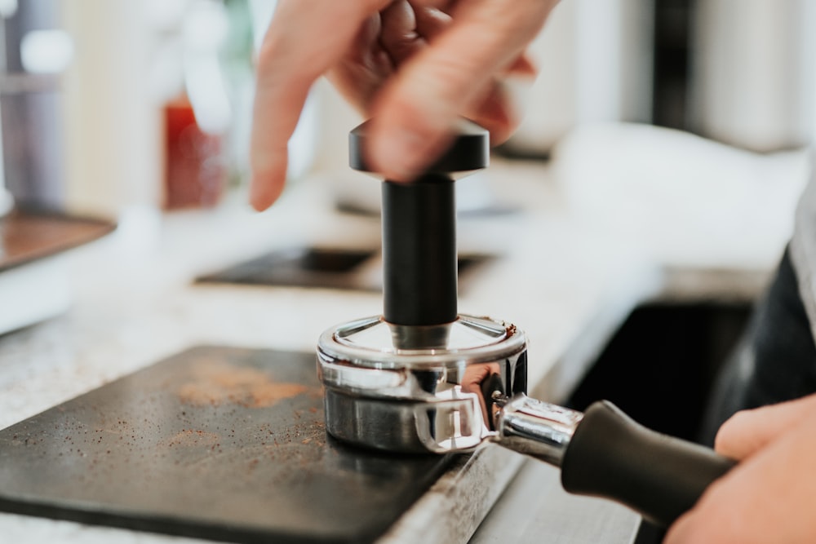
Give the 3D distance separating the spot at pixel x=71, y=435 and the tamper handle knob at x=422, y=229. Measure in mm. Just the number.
145

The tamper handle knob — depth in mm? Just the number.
468

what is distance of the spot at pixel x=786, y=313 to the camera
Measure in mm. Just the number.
669

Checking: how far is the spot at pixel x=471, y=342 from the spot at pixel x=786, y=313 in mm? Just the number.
248

